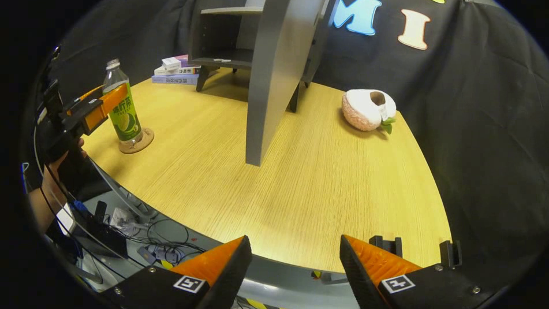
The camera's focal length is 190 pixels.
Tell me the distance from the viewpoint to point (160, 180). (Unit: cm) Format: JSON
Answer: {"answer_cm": 27.6}
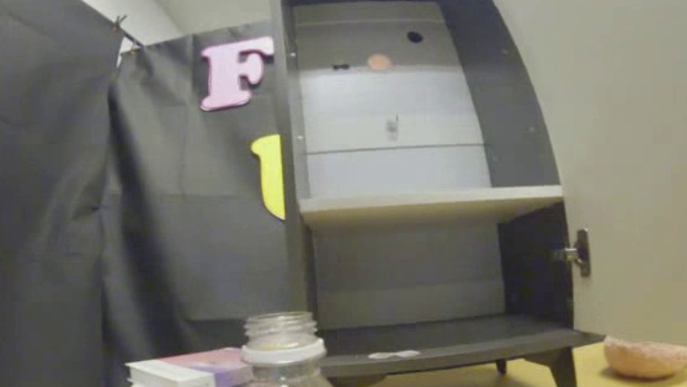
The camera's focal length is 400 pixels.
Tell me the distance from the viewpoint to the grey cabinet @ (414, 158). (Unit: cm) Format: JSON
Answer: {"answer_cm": 48.6}
